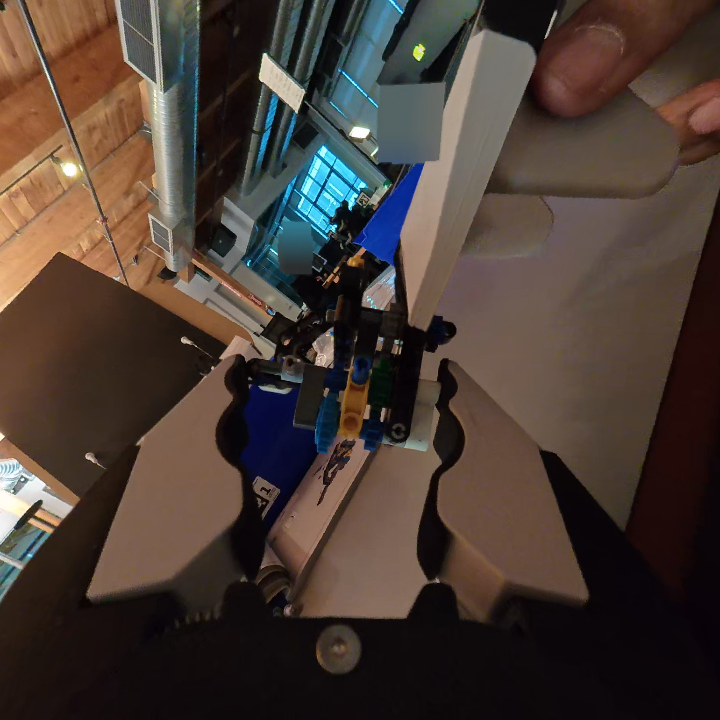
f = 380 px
how far the surface at (695, 278) from the surface at (24, 253)
Answer in feet. A rough figure will do.
17
From the camera, how far is the surface at (180, 33), in feet? A rough figure will do.
9
What's the range from the camera to the surface at (205, 138), in feet? A rough figure will do.
17
